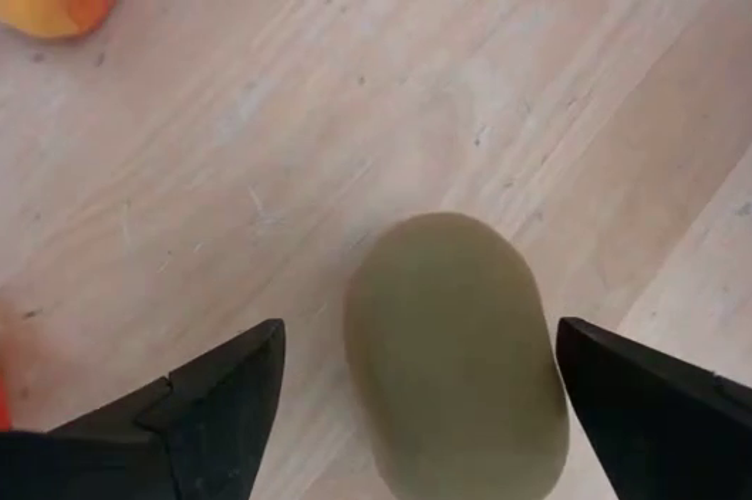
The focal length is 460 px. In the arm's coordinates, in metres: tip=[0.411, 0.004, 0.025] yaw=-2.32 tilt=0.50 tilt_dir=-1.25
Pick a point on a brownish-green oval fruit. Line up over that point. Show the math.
Brownish-green oval fruit: at (447, 335)
Where the gripper would land: (420, 338)
Error right in the image ~ 0.002 m
Error up in the image ~ 0.001 m
Image right, in the arm's axes = (cos(yaw), sin(yaw)) = (cos(-2.32), sin(-2.32)) = (-0.681, -0.732)
Image up, in the arm's axes = (-sin(yaw), cos(yaw)) = (0.732, -0.681)
Move = error right * image right + error up * image up = 0.002 * (-0.681, -0.732) + 0.001 * (0.732, -0.681) = (-0.001, -0.002) m
Target = tip + move = (0.411, 0.004) + (-0.001, -0.002) = (0.410, 0.002) m
Distance to move = sqrt((-0.001)**2 + (-0.002)**2) = 0.002 m
Already lined up (within 0.02 m)? 0.002 < 0.02, so yes
